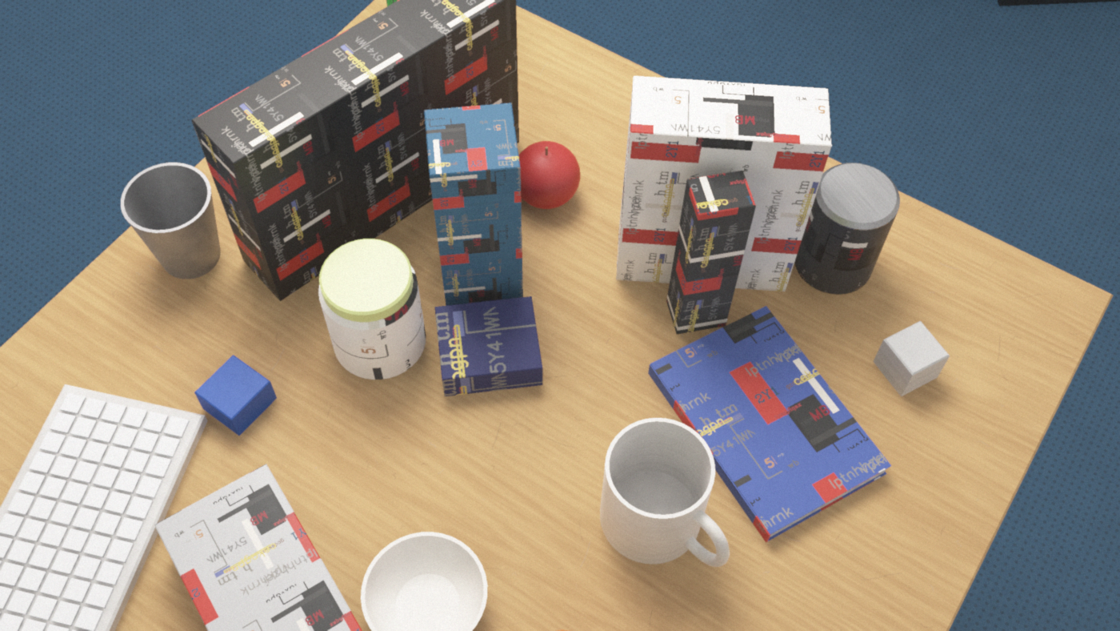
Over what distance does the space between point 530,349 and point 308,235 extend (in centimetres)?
22.5

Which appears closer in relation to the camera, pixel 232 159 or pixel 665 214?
pixel 232 159

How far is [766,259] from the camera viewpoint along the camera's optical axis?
1060 millimetres

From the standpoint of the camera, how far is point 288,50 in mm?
2298

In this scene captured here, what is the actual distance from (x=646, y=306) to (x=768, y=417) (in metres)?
0.160

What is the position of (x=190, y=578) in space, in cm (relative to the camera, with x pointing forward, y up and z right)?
(88.6, -19.8, -27.9)

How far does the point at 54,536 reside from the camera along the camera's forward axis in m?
0.946

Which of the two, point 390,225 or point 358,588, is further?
point 390,225

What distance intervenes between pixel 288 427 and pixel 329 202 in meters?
0.200

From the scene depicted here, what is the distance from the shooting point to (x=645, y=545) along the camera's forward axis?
36.48 inches

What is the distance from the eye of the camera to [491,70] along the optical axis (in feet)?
3.538

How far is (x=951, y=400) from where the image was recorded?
3.423 ft

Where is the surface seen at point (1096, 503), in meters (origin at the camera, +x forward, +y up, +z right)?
(1.812, -0.289, 0.827)

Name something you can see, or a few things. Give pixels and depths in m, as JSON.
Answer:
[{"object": "book", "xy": [768, 422], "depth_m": 1.010}, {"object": "box", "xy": [351, 130], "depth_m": 0.996}]

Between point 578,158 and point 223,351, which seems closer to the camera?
point 223,351

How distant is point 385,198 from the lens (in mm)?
1096

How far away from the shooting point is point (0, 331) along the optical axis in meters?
1.947

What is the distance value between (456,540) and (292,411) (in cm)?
20.3
